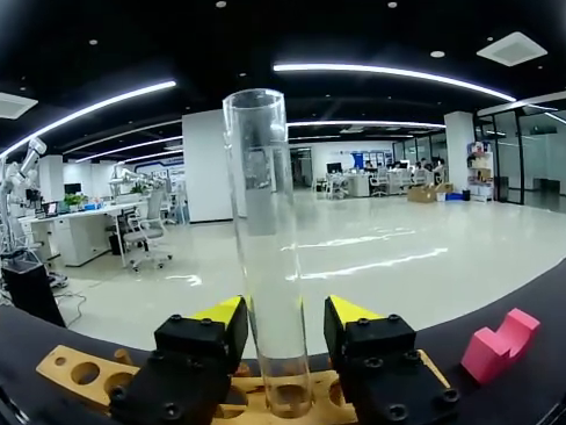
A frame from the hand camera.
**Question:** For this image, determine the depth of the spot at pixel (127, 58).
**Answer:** Approximately 2.316m.

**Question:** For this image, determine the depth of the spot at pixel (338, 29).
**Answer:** Approximately 2.409m.

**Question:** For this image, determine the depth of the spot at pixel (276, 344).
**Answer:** Approximately 0.093m.

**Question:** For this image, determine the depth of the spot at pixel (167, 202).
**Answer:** Approximately 4.765m.

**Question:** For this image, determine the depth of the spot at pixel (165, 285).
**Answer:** Approximately 2.138m.

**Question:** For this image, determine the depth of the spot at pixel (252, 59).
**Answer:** Approximately 3.098m.

